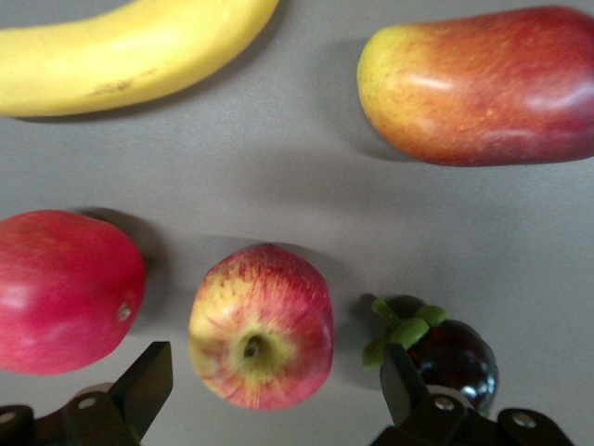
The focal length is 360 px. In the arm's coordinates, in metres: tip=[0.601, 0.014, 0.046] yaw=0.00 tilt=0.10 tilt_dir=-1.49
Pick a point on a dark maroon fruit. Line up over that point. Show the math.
Dark maroon fruit: at (445, 358)
Going straight down, the gripper lands at: (277, 363)
Gap right in the image ≈ 0.081 m
Gap up in the image ≈ -0.004 m
Image right, in the arm's axes = (cos(yaw), sin(yaw)) = (cos(0.00), sin(0.00)) = (1.000, 0.000)
Image up, in the arm's axes = (-sin(yaw), cos(yaw)) = (0.000, 1.000)
Move = gap right · image right + gap up · image up = 0.081 · (1.000, 0.000) + (-0.004) · (0.000, 1.000) = (0.081, -0.004) m
Target = tip + move = (0.601, 0.014) + (0.081, -0.004) = (0.682, 0.010) m
Length of the move = √(0.081² + (-0.004)²) = 0.081 m
Lined up before the move (within 0.02 m)? 0.081 ≥ 0.02, so no
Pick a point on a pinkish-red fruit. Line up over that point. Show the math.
Pinkish-red fruit: at (65, 290)
Going straight down, the gripper lands at: (277, 363)
Gap right in the image ≈ -0.084 m
Gap up in the image ≈ 0.041 m
Image right, in the arm's axes = (cos(yaw), sin(yaw)) = (cos(0.00), sin(0.00)) = (1.000, 0.000)
Image up, in the arm's axes = (-sin(yaw), cos(yaw)) = (0.000, 1.000)
Move = gap right · image right + gap up · image up = -0.084 · (1.000, 0.000) + 0.041 · (0.000, 1.000) = (-0.084, 0.041) m
Target = tip + move = (0.601, 0.014) + (-0.084, 0.041) = (0.517, 0.055) m
Length of the move = √((-0.084)² + 0.041²) = 0.093 m
Lined up before the move (within 0.02 m)? 0.093 ≥ 0.02, so no
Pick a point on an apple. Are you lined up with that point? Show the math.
Apple: at (262, 340)
Going straight down, the gripper lands at: (277, 363)
Gap right in the image ≈ -0.006 m
Gap up in the image ≈ 0.015 m
Image right, in the arm's axes = (cos(yaw), sin(yaw)) = (cos(0.00), sin(0.00)) = (1.000, 0.000)
Image up, in the arm's axes = (-sin(yaw), cos(yaw)) = (0.000, 1.000)
Move = gap right · image right + gap up · image up = -0.006 · (1.000, 0.000) + 0.015 · (0.000, 1.000) = (-0.006, 0.015) m
Target = tip + move = (0.601, 0.014) + (-0.006, 0.015) = (0.595, 0.029) m
Length of the move = √((-0.006)² + 0.015²) = 0.016 m
Lined up (within 0.02 m)? 0.016 < 0.02, so yes
